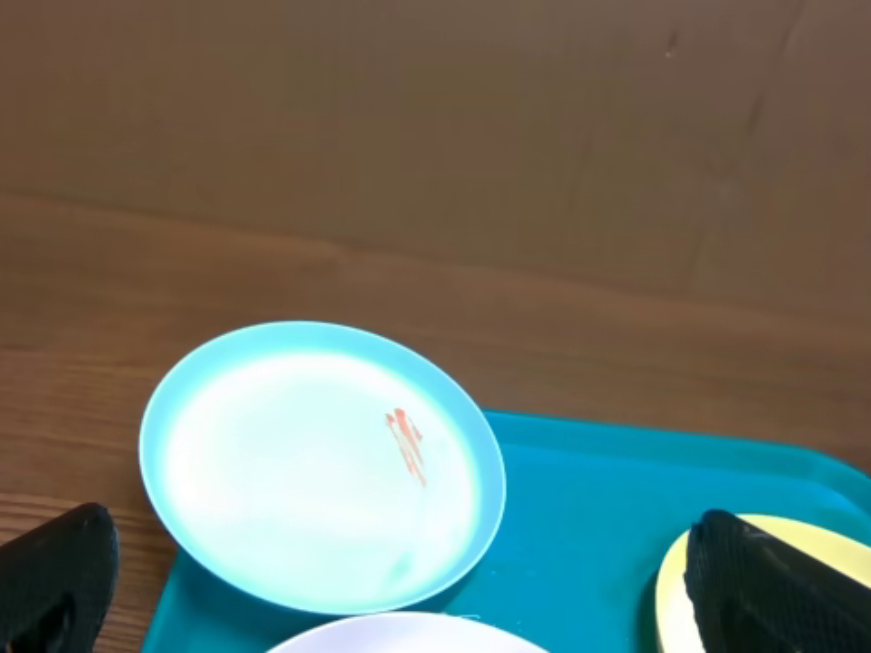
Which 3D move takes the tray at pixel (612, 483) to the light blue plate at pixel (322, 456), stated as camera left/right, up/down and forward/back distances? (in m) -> left 0.171 metres; up 0.024 metres; back 0.033 metres
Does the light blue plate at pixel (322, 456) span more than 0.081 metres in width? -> yes
